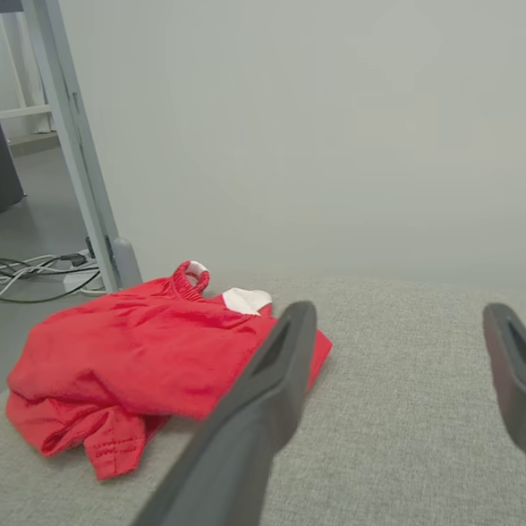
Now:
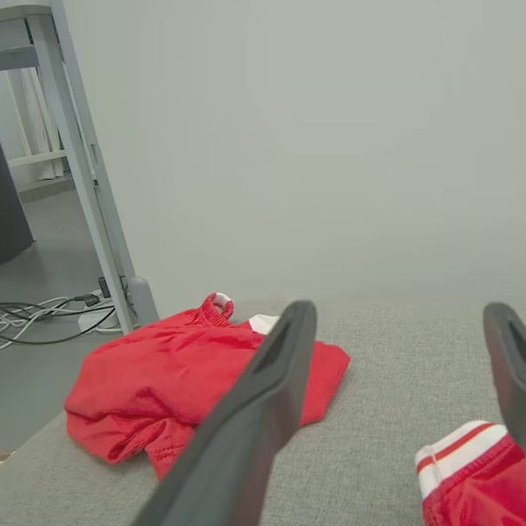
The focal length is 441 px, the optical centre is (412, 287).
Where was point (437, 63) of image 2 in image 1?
[450, 19]
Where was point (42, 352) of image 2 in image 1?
[24, 311]
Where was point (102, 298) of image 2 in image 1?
[89, 258]
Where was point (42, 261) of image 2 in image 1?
[33, 217]
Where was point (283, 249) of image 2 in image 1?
[274, 216]
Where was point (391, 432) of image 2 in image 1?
[372, 435]
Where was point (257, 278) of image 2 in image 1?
[246, 246]
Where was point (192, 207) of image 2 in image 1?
[179, 166]
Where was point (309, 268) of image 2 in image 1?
[301, 239]
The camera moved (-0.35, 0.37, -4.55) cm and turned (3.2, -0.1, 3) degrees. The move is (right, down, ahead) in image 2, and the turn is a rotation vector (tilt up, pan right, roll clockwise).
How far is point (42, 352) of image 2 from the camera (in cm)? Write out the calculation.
Match in image 1: (24, 311)
Lens distortion: too large to triangulate
Depth ~ 111.4 cm
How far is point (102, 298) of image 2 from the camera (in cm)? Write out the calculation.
Match in image 1: (89, 258)
Lens distortion: too large to triangulate
Depth ~ 135.3 cm
